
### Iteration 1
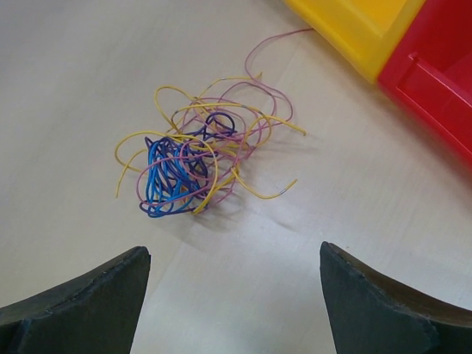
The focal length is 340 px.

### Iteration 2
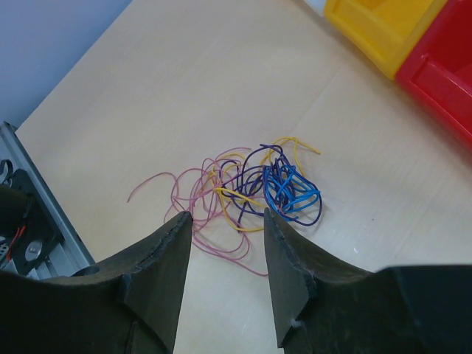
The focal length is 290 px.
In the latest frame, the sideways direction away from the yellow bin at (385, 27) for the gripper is left.
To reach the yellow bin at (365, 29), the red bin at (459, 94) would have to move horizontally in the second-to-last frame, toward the left.
